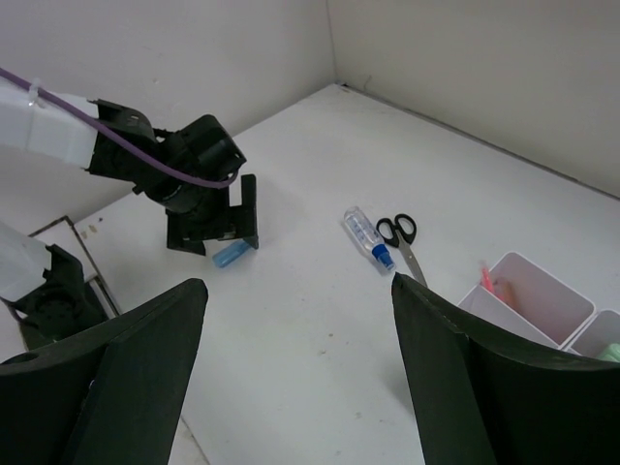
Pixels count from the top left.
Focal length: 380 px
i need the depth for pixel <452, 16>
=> 0.686 meters
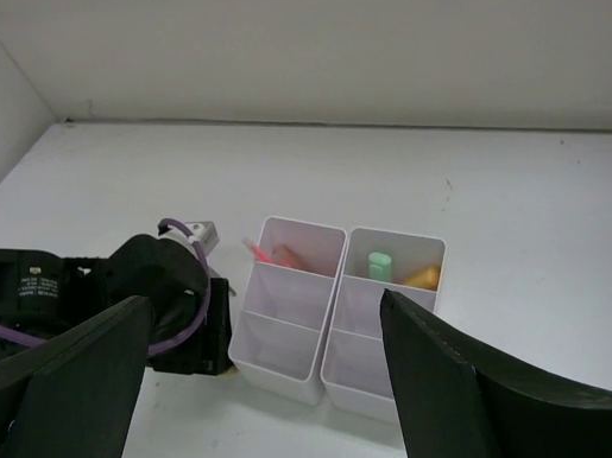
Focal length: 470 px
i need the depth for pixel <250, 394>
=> 0.527 meters
